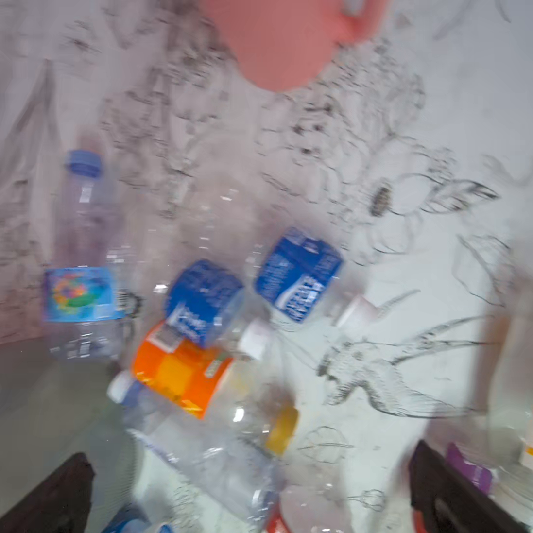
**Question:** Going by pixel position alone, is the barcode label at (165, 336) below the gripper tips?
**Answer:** no

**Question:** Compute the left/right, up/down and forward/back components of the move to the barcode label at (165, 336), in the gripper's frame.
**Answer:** left: 79 mm, down: 80 mm and forward: 178 mm

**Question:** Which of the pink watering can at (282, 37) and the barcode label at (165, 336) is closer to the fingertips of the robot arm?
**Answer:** the barcode label

